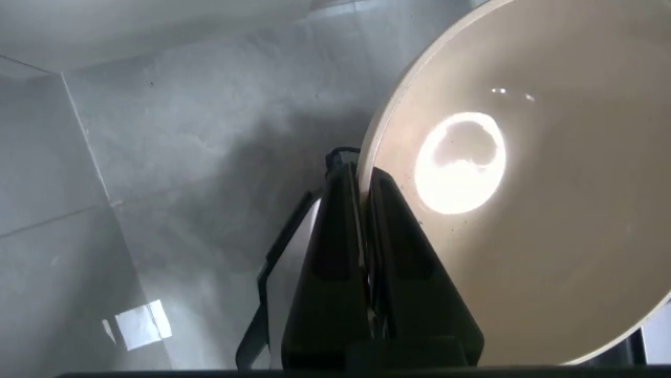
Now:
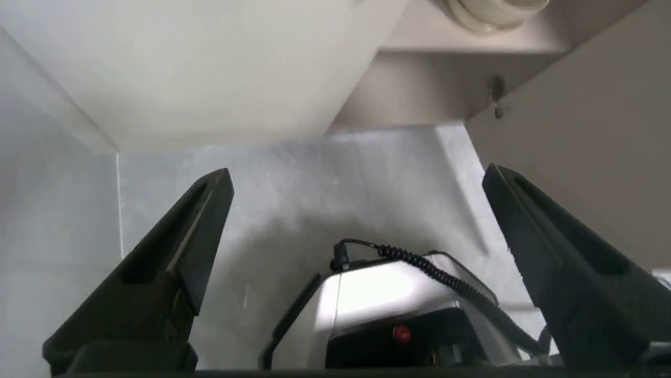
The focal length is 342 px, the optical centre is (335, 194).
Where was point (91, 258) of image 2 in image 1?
[59, 204]
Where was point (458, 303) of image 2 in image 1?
hidden
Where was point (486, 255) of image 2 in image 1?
hidden
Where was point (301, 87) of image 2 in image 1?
out of view
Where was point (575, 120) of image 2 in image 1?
out of view
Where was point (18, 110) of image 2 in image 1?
out of view
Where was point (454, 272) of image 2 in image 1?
hidden
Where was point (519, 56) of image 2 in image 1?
out of view
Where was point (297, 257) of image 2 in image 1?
[296, 165]
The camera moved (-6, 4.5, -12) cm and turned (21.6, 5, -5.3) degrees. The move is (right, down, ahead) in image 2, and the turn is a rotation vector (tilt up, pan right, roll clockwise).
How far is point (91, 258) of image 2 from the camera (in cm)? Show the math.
Same point in image 1: (59, 204)
Lens distortion: small
Corrected for the turn = (59, 204) rotated by (-21.6, -5, 5.3) degrees = (-25, 315)
Disparity in x = -25 - 91 = -116 px
Pixels from centre = -25 - 335 = -360 px
Depth = (focal length * move right - pixels from centre * move ahead) / disparity = (342 * (-6) - (-360) * (-12)) / (-116) = (-2052 - 4320) / (-116) = -6372 / (-116) = 54.9 cm
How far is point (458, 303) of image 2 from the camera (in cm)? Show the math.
Same point in image 1: hidden, so can't triangulate
Depth ~ 61.6 cm
